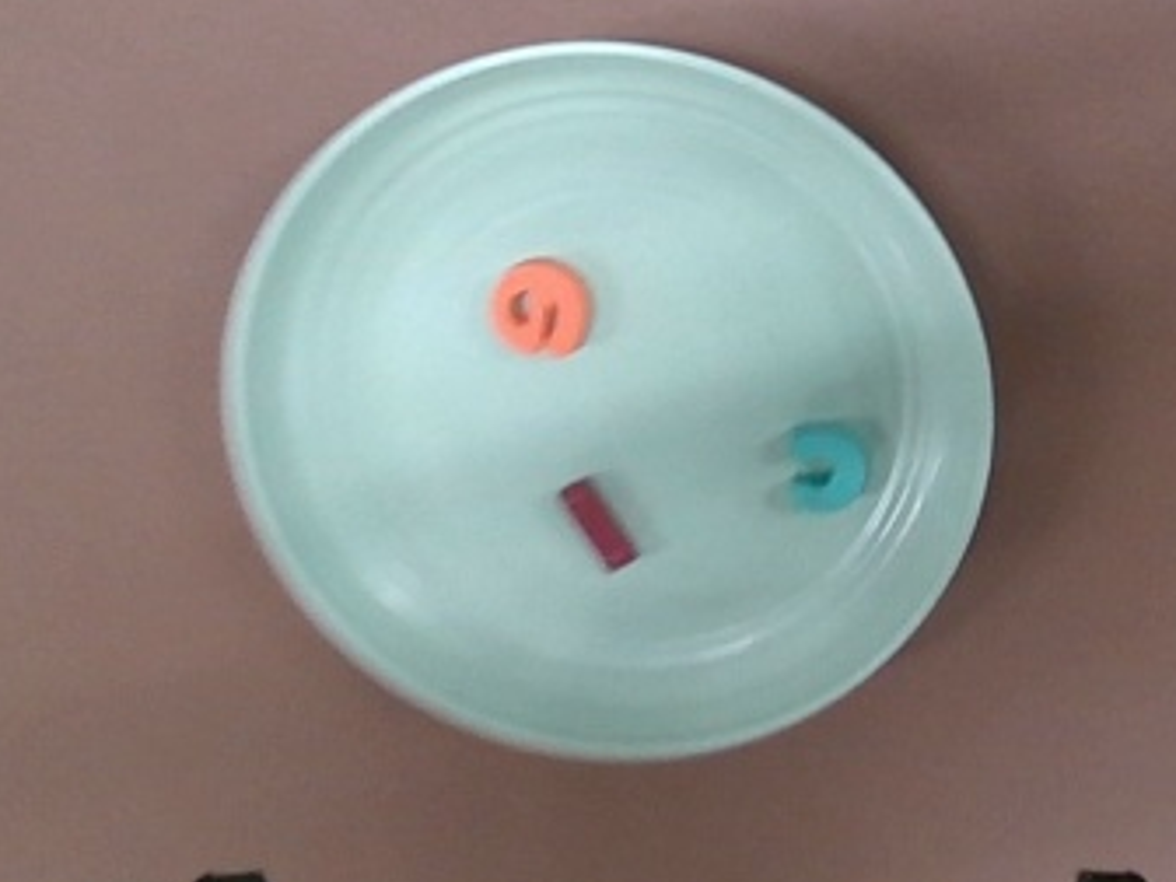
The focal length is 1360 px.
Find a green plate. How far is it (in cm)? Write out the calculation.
Pixel: (771, 278)
Edge pixels: (225, 400), (988, 400)
Size in the image = 988 - 225 = 763 px
Physical size ≈ 19.6 cm
Depth = focal length × physical size / size in the image = 1360 × 19.6 / 763 = 34.9 cm
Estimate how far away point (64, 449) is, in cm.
38.3
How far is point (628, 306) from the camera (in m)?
0.361
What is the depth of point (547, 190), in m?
0.350
